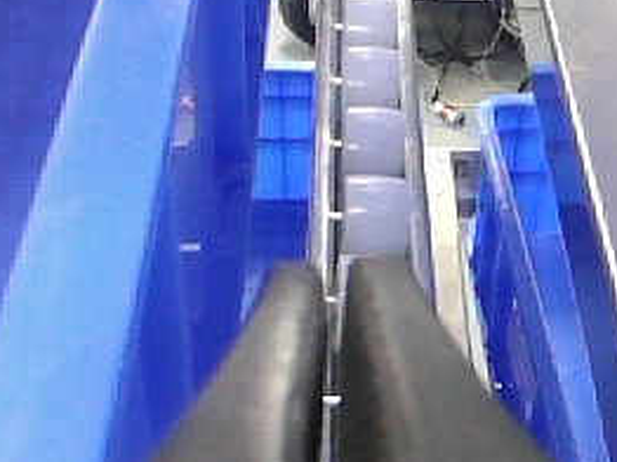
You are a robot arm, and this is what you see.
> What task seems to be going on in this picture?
It's unclear; perhaps picking or sorting items into bins, but the gripper doesn't appear to hold anything.
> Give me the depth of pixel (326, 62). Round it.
47 cm
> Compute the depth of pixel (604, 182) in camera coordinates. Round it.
32 cm
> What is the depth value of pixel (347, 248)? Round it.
39 cm
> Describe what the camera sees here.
Two dark gripper fingers reach forward from the bottom of the view, over a narrow track with a row of pale segments that runs away from the camera. Blue plastic bins or panels stand on both sides. Some cables and a dark object are on the light floor near the top.
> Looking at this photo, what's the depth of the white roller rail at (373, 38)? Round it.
47 cm
